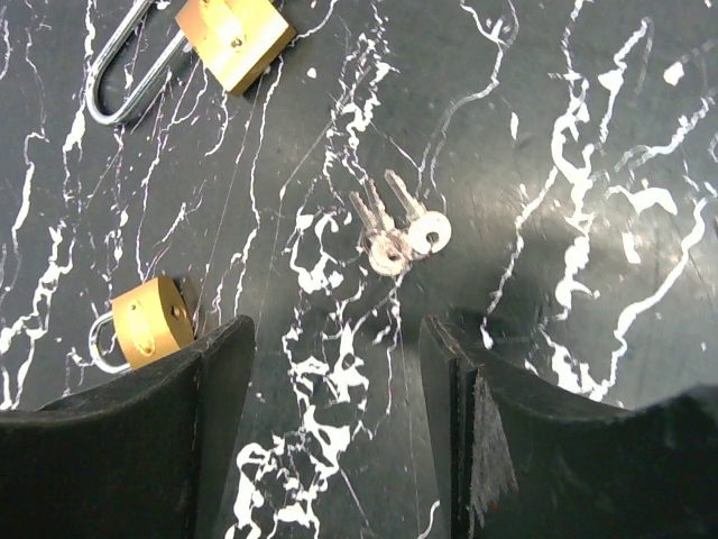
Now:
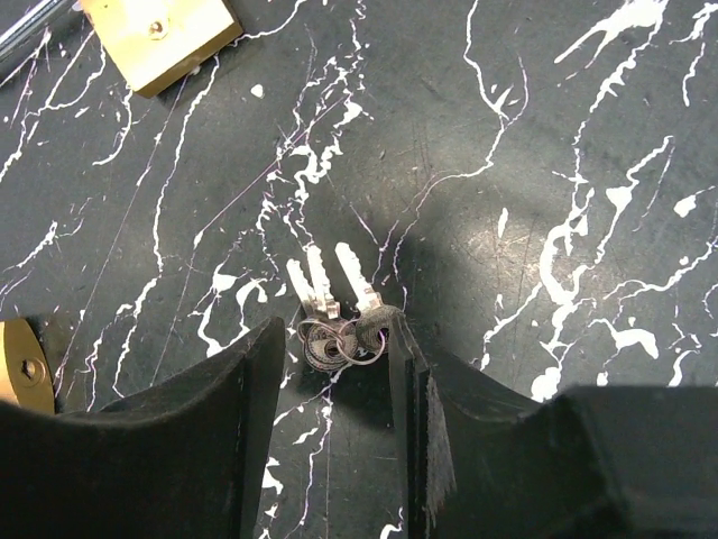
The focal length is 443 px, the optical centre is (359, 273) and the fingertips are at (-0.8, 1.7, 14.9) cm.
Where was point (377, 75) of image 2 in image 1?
[397, 38]
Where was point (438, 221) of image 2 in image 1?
[461, 137]
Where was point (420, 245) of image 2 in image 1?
[449, 159]
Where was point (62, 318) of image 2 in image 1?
[194, 273]
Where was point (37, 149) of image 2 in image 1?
[169, 154]
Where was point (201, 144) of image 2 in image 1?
[277, 122]
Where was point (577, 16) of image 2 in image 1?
out of view
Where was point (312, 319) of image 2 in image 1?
[374, 235]
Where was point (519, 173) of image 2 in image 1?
[521, 83]
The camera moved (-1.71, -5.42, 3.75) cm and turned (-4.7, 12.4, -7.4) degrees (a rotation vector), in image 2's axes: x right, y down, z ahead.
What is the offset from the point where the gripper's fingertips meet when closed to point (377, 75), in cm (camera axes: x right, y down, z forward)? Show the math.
In image 1: (397, 38)
Lens distortion: small
Without the rotation = (397, 38) rotated by (4.7, -12.4, 7.4) degrees = (334, -9)
Parallax in y = -9 - 75 = -84 px
Pixels from centre = -9 - 273 = -282 px
Depth = (focal length · move down - pixels from centre · move ahead) / parallax = (443 · (-5.42) - (-282) · 3.75) / (-84) = (-2401.06 - (-1057.5)) / (-84) = -1343.56 / (-84) = 16.0 cm
Right of the camera = (x - centre x) · depth / focal length = (377 - 359) · 16.0 / 443 = 0.7 cm
Down from the camera = (y - centre y) · depth / focal length = (75 - 273) · 16.0 / 443 = -7.2 cm
Offset = (right, down, depth) - fingertips = (0.7, -7.2, 16.0) - (-0.8, 1.7, 14.9) = (1.5, -8.9, 1.1) cm
Would closing now pinch that exact spot? no
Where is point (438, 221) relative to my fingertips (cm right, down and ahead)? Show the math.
In image 1: (461, 137)
Lens distortion: small
Without the rotation = (461, 137) rotated by (4.7, -12.4, 7.4) degrees = (384, 109)
Parallax in y = 109 - 221 = -112 px
Pixels from centre = 109 - 273 = -164 px
Depth = (focal length · move down - pixels from centre · move ahead) / parallax = (443 · (-5.42) - (-164) · 3.75) / (-112) = (-2401.06 - (-615)) / (-112) = -1786.06 / (-112) = 15.9 cm
Right of the camera = (x - centre x) · depth / focal length = (438 - 359) · 15.9 / 443 = 2.8 cm
Down from the camera = (y - centre y) · depth / focal length = (221 - 273) · 15.9 / 443 = -1.9 cm
Offset = (right, down, depth) - fingertips = (2.8, -1.9, 15.9) - (-0.8, 1.7, 14.9) = (3.6, -3.6, 1.0) cm
Would closing now pinch that exact spot? no
